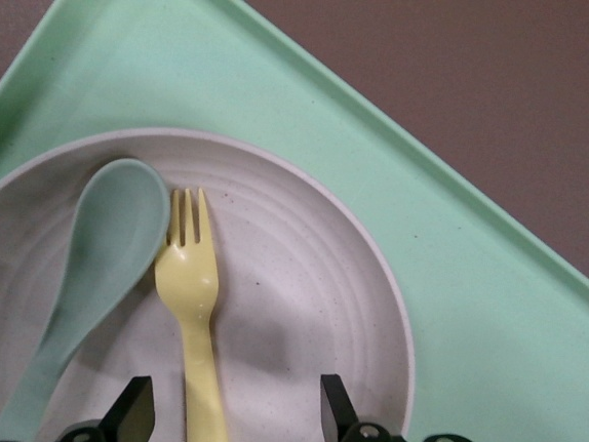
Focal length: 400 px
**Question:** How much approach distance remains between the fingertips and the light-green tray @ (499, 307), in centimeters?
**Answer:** 2.5 cm

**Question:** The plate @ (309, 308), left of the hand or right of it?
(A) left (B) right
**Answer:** B

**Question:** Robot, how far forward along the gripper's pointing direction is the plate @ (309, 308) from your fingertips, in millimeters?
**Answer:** 21 mm

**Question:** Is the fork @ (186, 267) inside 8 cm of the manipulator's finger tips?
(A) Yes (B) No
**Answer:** A

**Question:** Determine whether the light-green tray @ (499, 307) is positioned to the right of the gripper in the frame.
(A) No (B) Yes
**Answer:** B

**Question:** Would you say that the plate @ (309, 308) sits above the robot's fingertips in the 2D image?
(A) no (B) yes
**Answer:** B

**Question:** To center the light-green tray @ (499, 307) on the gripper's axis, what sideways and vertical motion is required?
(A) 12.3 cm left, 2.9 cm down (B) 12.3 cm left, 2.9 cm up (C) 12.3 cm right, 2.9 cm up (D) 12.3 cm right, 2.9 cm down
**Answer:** C

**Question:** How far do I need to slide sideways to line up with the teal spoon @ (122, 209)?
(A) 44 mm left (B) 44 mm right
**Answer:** A

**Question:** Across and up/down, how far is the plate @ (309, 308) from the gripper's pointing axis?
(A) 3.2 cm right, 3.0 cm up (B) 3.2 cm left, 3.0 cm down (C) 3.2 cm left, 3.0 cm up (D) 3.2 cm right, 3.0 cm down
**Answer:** A

